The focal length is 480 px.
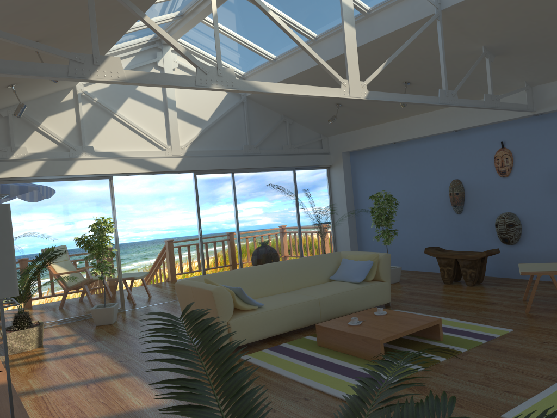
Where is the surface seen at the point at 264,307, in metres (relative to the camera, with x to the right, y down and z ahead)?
(-0.14, 0.97, 4.76)

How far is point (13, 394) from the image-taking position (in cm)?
265

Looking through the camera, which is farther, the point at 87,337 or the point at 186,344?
the point at 87,337

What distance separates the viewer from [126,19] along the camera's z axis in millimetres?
4485

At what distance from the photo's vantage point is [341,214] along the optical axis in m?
9.28

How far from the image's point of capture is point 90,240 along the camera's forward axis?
6.35m

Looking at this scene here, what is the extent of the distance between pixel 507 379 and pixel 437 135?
16.2ft

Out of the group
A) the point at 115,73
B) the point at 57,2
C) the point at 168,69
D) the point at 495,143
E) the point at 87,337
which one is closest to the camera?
the point at 115,73

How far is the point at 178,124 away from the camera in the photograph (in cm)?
765

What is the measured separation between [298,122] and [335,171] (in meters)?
1.19

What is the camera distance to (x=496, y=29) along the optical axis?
17.2ft

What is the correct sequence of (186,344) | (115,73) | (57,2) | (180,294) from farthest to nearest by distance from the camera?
(180,294), (57,2), (115,73), (186,344)

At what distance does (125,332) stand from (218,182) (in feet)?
10.1

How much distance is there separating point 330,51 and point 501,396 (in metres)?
4.86

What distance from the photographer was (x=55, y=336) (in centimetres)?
586

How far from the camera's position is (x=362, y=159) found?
8.98 meters

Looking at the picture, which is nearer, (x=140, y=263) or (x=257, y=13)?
(x=257, y=13)

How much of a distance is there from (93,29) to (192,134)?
15.7 feet

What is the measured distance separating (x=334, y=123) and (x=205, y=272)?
349cm

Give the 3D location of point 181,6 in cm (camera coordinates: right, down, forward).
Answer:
(-125, -261, 623)

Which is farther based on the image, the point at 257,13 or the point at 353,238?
the point at 353,238

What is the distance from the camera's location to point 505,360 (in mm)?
3730

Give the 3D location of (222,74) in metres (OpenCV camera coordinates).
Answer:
(-0.41, -0.99, 3.54)
